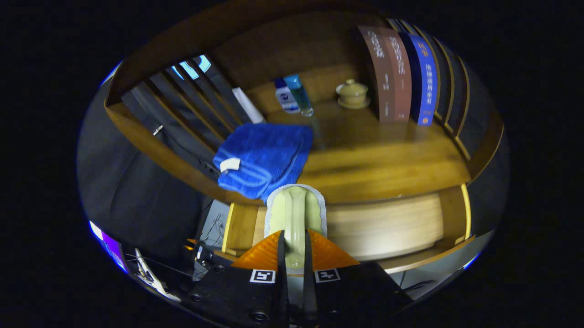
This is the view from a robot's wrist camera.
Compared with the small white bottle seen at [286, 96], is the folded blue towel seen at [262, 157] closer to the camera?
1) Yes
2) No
1)
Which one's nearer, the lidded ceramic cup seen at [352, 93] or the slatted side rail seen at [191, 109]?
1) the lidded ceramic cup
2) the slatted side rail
2)
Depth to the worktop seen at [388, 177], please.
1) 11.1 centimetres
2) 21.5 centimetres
2)
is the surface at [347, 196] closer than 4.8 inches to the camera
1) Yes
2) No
2)
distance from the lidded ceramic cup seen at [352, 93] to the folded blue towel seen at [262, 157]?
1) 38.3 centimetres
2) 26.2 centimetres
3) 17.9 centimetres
2)
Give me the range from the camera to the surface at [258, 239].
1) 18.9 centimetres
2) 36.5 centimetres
2)
